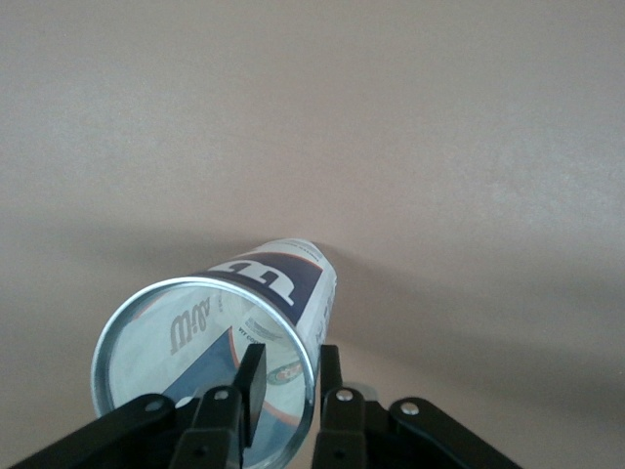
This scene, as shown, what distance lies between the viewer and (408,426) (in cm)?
10.2

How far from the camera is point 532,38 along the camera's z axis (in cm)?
29.8

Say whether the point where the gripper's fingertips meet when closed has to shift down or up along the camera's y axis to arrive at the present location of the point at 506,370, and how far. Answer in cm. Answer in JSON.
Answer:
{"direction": "down", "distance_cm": 5.0}

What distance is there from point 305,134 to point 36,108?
0.244 metres

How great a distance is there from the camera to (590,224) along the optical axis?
1.001 feet

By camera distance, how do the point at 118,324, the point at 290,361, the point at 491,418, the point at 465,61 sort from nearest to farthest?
the point at 118,324 < the point at 290,361 < the point at 465,61 < the point at 491,418

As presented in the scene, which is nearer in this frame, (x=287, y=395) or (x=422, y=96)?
(x=287, y=395)

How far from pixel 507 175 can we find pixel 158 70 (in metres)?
0.307

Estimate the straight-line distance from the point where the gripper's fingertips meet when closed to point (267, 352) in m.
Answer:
0.060

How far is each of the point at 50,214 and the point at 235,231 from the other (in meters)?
0.174

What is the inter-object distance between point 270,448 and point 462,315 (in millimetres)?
221

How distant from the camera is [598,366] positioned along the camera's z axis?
1.027 feet

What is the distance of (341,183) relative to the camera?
319 millimetres

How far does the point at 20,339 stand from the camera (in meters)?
0.355

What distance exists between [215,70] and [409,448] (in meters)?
0.316

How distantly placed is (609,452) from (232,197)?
0.385m

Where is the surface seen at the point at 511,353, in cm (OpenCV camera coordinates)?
(16.6, 9.7, 31.8)

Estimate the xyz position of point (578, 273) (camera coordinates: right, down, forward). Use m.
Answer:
(0.217, 0.028, 0.309)

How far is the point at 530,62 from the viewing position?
0.983 feet

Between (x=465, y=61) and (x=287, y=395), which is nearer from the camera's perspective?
(x=287, y=395)

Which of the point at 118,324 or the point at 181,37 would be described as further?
the point at 181,37

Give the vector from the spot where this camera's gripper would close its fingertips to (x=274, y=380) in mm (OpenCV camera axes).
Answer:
(-10, 10, 29)

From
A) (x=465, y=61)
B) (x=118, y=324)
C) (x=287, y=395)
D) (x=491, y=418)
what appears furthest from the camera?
(x=491, y=418)

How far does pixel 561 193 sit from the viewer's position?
305mm

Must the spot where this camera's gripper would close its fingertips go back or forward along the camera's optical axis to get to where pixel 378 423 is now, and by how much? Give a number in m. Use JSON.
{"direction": "back", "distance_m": 0.053}

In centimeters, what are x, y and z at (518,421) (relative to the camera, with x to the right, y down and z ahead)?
(17.4, 15.7, 32.2)

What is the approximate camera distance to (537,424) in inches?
12.63
